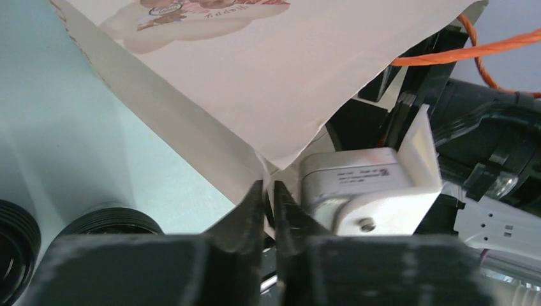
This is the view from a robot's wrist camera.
Operator: How far is point (423, 102) located from point (74, 136)? (in m) Roughly is fine.
Robot: 0.32 meters.
Operator: Depth of point (397, 222) from the viewer? (in m) Roughly is fine.
Robot: 0.10 meters.
Operator: Verify: point (164, 144) has smaller depth from the camera than point (74, 136). Write 1 for yes and 0 for no.
Robot: 0
Operator: I'm wondering how far point (164, 144) is from point (443, 208). (in m) Roughly is fine.
Robot: 0.44 meters.
Operator: Tell me the distance from the viewpoint to point (443, 208). (in m) Roughly is fine.
Robot: 0.45 meters.
Operator: I want to know how far point (471, 127) is from point (501, 16). (in m) Roughly is fine.
Robot: 0.66 meters.
